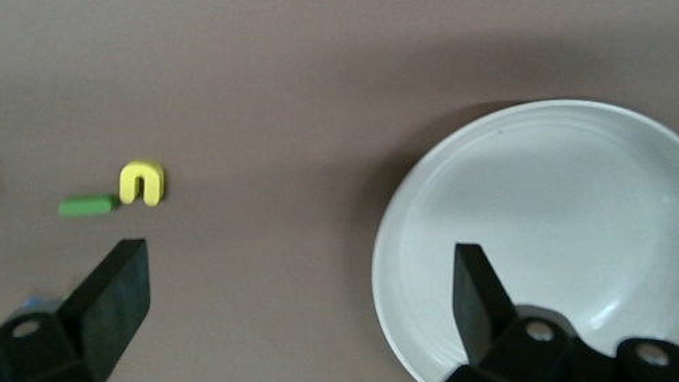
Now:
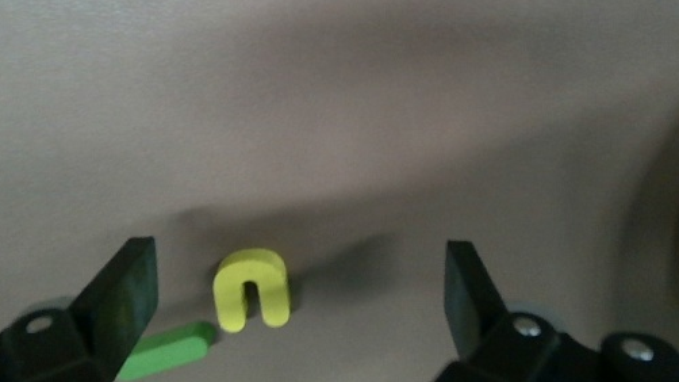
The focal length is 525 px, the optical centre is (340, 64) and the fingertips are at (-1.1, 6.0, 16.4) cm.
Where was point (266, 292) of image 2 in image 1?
[148, 185]
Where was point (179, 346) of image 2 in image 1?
[94, 204]
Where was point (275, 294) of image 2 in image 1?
[153, 187]
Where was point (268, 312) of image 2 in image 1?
[147, 196]
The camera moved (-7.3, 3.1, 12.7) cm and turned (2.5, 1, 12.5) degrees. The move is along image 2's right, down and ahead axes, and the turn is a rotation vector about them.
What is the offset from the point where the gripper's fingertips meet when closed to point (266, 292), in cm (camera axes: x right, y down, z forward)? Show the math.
In image 1: (148, 185)
Lens distortion: small
Without the rotation = (148, 185) rotated by (-2.5, -1, -12.5) degrees = (169, 251)
Shift in x = 169 - 266 = -97 px
Pixels from centre = 169 - 340 = -171 px
Depth = (focal length × move right - pixels from centre × move ahead) / shift = (525 × (-7.3) - (-171) × 12.7) / (-97) = (-3832.5 - (-2171.7)) / (-97) = -1660.8 / (-97) = 17.1 cm
Right of the camera = (x - centre x) × depth / focal length = (266 - 340) × 17.1 / 525 = -2.4 cm
Down from the camera = (y - centre y) × depth / focal length = (292 - 64) × 17.1 / 525 = 7.4 cm
From the fingertips = (right, down, depth) - fingertips = (-2.4, 7.4, 17.1) - (-1.1, 6.0, 16.4) = (-1.3, 1.4, 0.7) cm
Would closing now pinch that exact spot? maybe
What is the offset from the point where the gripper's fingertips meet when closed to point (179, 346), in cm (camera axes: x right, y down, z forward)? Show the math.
In image 1: (94, 204)
Lens distortion: small
Without the rotation = (94, 204) rotated by (-2.5, -1, -12.5) degrees = (119, 282)
Shift in y = 282 - 346 = -64 px
Pixels from centre = 282 - 64 = 218 px
Depth = (focal length × move down - pixels from centre × move ahead) / shift = (525 × 3.1 - 218 × 12.7) / (-64) = (1627.5 - 2768.6) / (-64) = -1141.1 / (-64) = 17.8 cm
Right of the camera = (x - centre x) × depth / focal length = (179 - 340) × 17.8 / 525 = -5.5 cm
Down from the camera = (y - centre y) × depth / focal length = (346 - 64) × 17.8 / 525 = 9.6 cm
From the fingertips = (right, down, depth) - fingertips = (-5.5, 9.6, 17.8) - (-1.1, 6.0, 16.4) = (-4.4, 3.6, 1.4) cm
Would closing now pinch that exact spot? no
